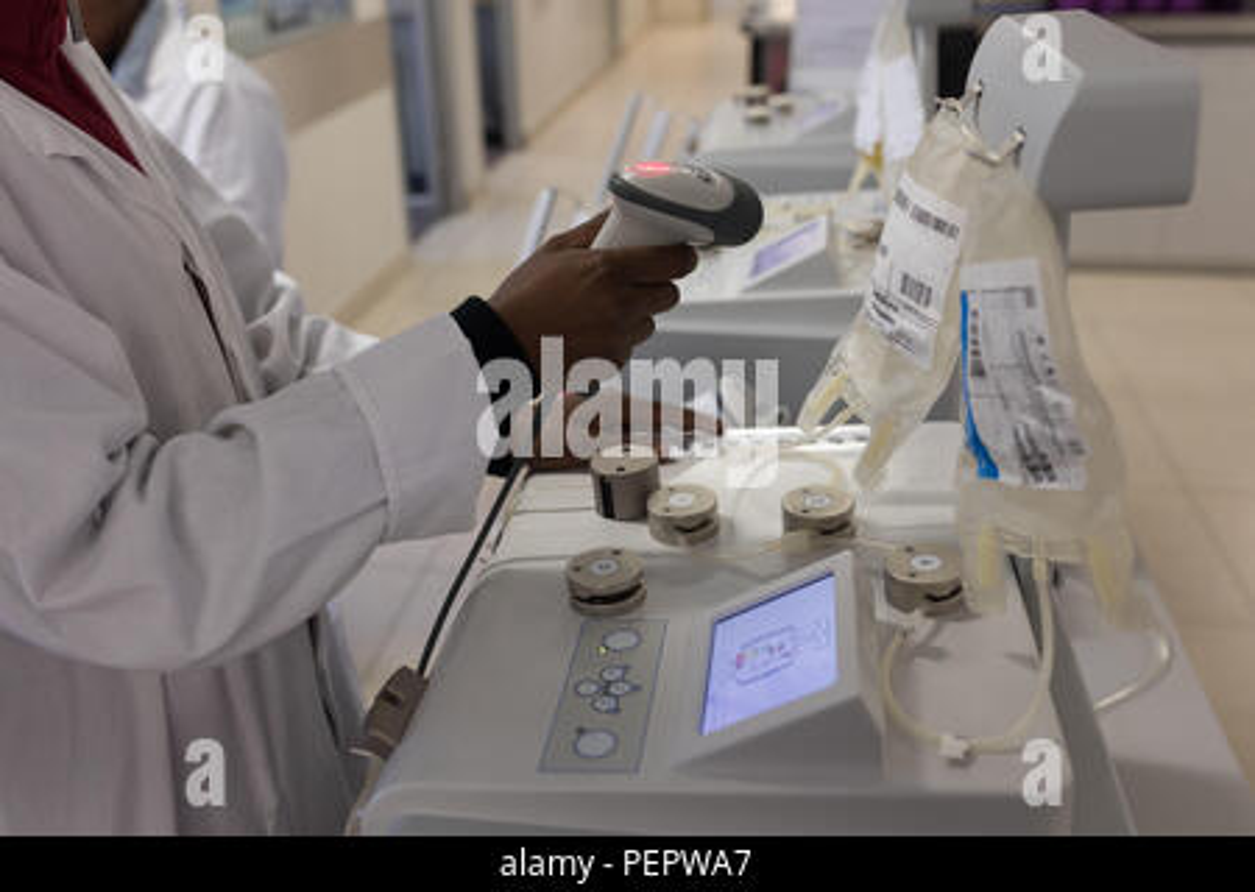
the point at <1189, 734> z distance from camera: 1028 millimeters.
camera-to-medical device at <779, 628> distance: 948 millimeters.
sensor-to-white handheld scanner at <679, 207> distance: 992 millimeters.
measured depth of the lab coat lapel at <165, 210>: 1077 millimeters.
